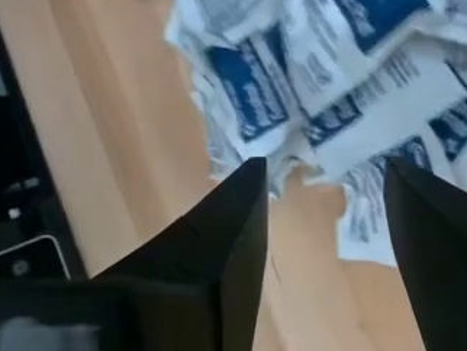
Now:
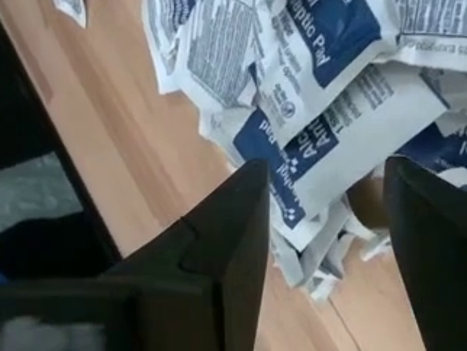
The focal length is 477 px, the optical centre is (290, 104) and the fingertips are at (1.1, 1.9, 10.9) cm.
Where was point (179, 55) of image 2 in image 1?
out of view
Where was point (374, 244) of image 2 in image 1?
[319, 173]
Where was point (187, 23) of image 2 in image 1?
out of view
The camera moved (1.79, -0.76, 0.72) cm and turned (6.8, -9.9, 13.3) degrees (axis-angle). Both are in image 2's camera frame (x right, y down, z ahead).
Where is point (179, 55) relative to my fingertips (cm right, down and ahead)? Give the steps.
In image 1: out of view, so can't triangulate
Estimated depth ≈ 17.5 cm
Right of the camera = (x - centre x) × depth / focal length = (179 - 290) × 17.5 / 477 = -4.1 cm
Down from the camera = (y - centre y) × depth / focal length = (55 - 104) × 17.5 / 477 = -1.8 cm
Offset = (right, down, depth) - fingertips = (-4.1, -1.8, 17.5) - (1.1, 1.9, 10.9) = (-5.2, -3.7, 6.6) cm
Would the fingertips close on that exact spot? no
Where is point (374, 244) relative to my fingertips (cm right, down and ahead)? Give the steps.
In image 1: (319, 173)
Lens distortion: small
With the camera's turn undone = (319, 173) rotated by (-6.8, 9.9, -13.3) degrees = (427, 216)
Parallax in x = 427 - 374 = 53 px
Pixels from centre = 427 - 290 = 137 px
Depth = (focal length × move right - pixels from centre × move ahead) / parallax = (477 × 1.79 - 137 × 0.72) / 53 = (853.83 - 98.64) / 53 = 755.19 / 53 = 14.2 cm
Right of the camera = (x - centre x) × depth / focal length = (374 - 290) × 14.2 / 477 = 2.5 cm
Down from the camera = (y - centre y) × depth / focal length = (244 - 104) × 14.2 / 477 = 4.2 cm
Offset = (right, down, depth) - fingertips = (2.5, 4.2, 14.2) - (1.1, 1.9, 10.9) = (1.4, 2.3, 3.3) cm
Would the fingertips close on that exact spot? no
